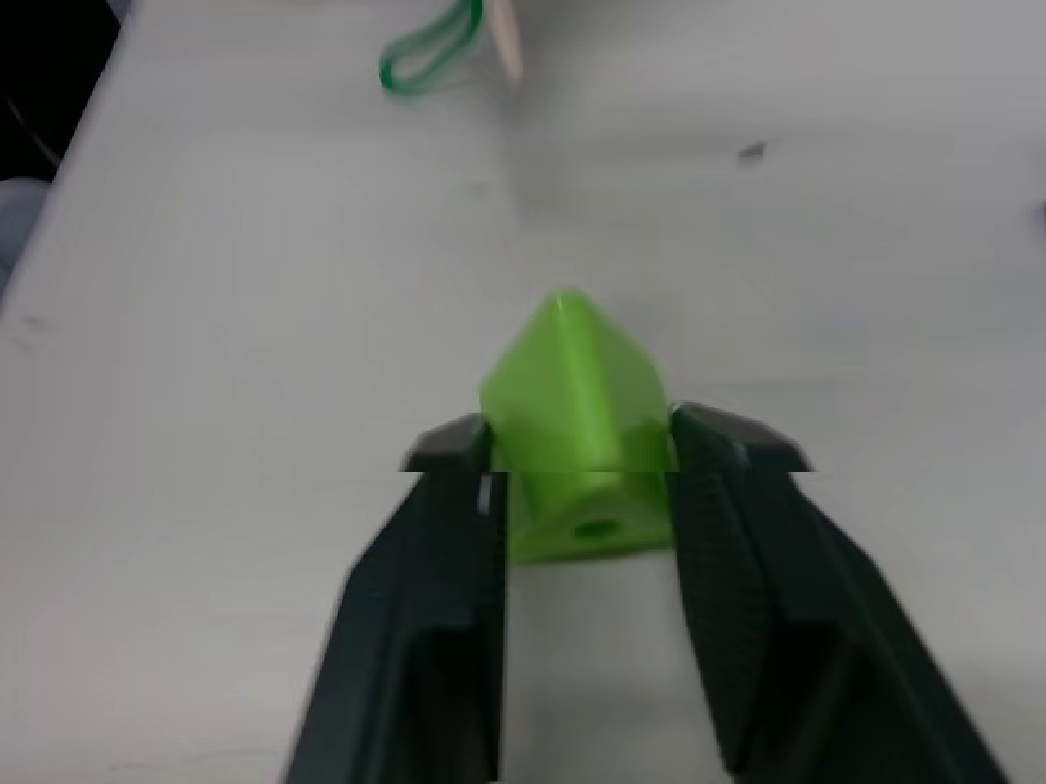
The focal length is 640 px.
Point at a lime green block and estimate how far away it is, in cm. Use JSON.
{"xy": [572, 404], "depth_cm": 8.8}
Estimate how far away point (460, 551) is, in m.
0.068
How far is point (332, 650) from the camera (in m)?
0.060
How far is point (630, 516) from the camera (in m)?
0.092
